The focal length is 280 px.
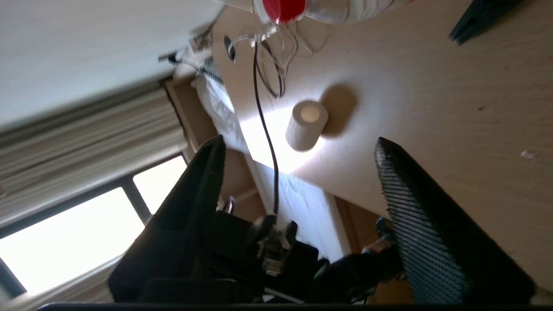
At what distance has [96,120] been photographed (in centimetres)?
242.2

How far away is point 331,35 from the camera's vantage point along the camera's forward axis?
464 millimetres

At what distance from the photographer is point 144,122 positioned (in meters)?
2.613

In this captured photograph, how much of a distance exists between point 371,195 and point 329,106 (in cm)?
20.4

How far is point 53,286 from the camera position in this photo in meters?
2.569

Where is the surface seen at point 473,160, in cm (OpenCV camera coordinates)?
(23.9, 0.5, 34.1)

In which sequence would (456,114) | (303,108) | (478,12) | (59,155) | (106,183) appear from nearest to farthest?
(478,12)
(456,114)
(303,108)
(59,155)
(106,183)

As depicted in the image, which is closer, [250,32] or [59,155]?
[250,32]

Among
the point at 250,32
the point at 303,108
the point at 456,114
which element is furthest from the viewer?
the point at 250,32

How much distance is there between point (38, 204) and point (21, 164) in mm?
370

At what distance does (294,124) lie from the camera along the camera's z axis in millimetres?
578

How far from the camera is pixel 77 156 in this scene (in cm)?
243.0

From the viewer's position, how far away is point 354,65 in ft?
1.473

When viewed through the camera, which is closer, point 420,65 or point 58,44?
point 420,65

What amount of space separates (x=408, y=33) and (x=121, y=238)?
320.7cm

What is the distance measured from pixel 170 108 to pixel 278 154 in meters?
1.985

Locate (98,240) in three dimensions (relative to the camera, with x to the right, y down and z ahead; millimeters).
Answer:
(-1793, 836, 2753)

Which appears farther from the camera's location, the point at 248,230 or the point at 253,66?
the point at 253,66

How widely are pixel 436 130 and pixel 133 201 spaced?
3043mm

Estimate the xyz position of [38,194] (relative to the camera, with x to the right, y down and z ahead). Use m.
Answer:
(-2.038, 0.321, 2.341)

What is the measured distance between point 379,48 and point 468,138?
165mm

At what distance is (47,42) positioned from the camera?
0.613m

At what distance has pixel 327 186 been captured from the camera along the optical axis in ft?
2.489
